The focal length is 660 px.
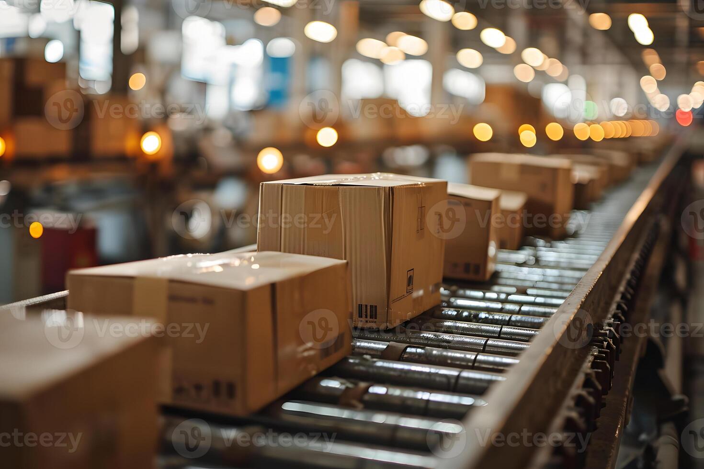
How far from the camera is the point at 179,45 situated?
1270 centimetres

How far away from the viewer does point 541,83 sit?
28.1 meters

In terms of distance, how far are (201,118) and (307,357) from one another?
8.60 m

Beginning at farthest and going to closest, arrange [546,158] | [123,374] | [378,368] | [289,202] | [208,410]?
[546,158] > [289,202] > [378,368] > [208,410] > [123,374]

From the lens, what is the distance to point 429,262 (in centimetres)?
267

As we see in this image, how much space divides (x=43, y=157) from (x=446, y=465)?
5321mm

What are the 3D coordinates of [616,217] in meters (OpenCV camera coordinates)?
(2.42, -0.16, 6.07)

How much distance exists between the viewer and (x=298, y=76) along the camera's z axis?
43.9ft

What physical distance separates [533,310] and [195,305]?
166 cm

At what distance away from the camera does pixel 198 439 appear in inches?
60.2

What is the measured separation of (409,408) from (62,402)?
3.17 feet

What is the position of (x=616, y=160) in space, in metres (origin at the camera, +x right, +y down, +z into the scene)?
(3.86, -1.09, 9.66)

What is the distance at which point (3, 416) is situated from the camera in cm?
98

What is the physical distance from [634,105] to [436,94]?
22115 mm

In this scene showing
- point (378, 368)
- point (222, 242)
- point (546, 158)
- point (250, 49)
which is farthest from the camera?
point (250, 49)

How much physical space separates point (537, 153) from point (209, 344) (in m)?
12.2

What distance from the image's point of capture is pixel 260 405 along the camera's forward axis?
1.67 m

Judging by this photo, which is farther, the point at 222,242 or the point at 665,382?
the point at 222,242

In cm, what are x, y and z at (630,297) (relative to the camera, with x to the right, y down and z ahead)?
(146, 33, 347)

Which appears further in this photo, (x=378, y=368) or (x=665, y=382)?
(x=665, y=382)

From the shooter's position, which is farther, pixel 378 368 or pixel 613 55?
pixel 613 55

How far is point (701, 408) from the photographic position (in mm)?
5465

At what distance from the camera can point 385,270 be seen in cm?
230
